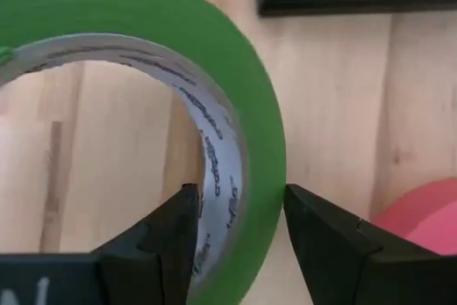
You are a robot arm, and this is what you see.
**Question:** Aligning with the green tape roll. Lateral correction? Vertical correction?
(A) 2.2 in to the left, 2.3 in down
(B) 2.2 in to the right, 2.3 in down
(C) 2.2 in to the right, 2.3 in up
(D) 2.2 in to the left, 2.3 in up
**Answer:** D

